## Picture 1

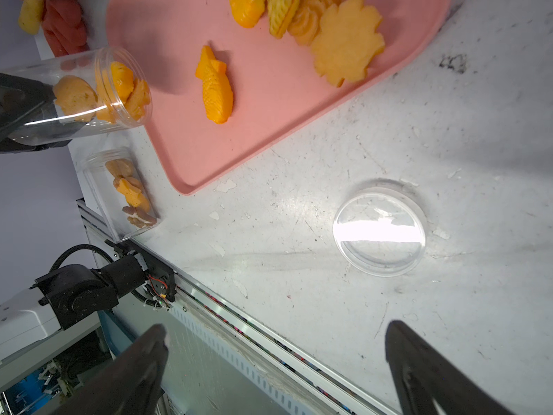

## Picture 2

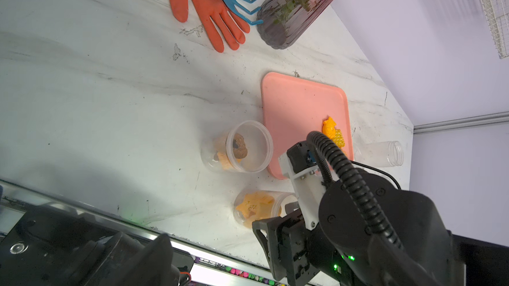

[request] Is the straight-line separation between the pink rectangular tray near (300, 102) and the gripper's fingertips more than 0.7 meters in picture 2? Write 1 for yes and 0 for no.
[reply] 0
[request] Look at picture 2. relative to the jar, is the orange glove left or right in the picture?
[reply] Left.
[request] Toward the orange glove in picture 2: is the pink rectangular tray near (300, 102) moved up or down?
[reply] Up.
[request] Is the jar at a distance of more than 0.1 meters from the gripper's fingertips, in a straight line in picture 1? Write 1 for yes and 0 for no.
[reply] 1
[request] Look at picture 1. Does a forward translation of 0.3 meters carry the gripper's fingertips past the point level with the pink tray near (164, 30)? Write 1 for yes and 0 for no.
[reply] 1
